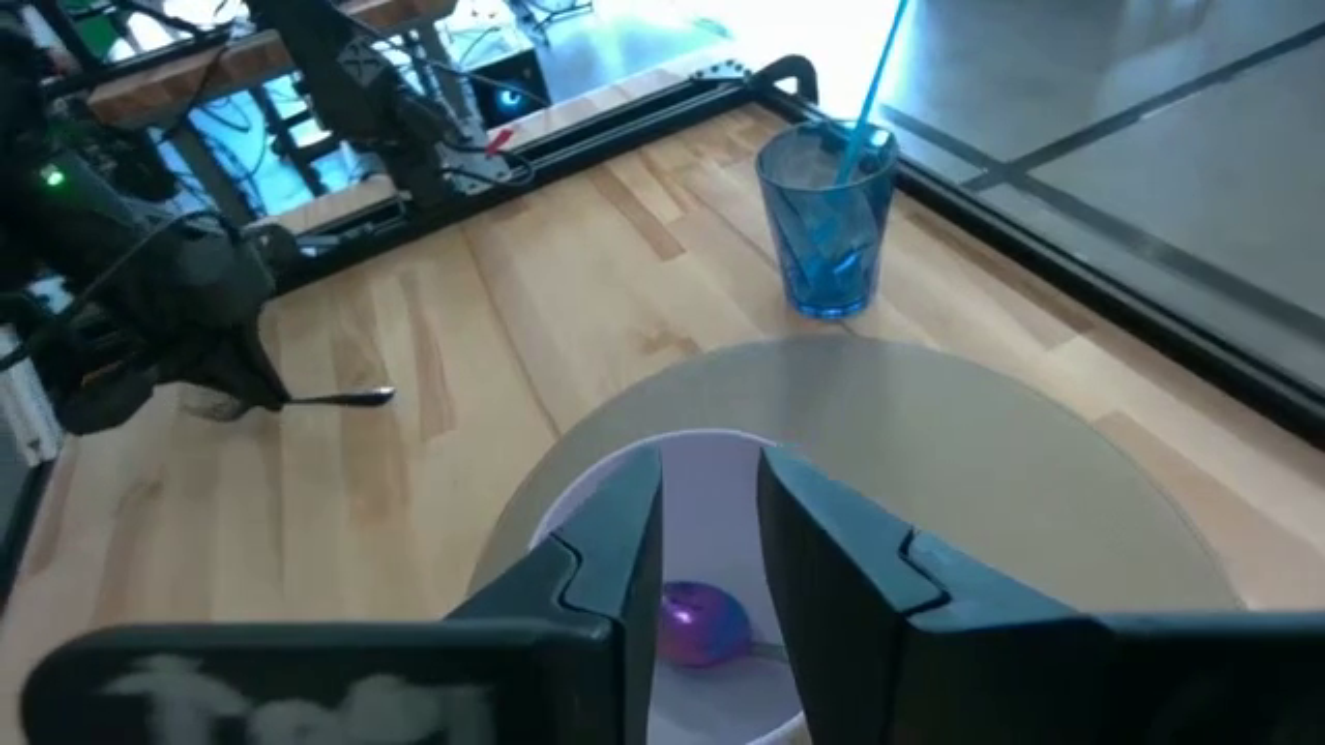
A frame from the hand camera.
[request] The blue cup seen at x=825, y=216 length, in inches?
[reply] Approximately 5.2in.
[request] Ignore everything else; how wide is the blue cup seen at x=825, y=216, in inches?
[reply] Looks like 2.9in.
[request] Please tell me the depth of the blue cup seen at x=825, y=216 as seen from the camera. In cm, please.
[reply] Somewhere near 41.7cm.
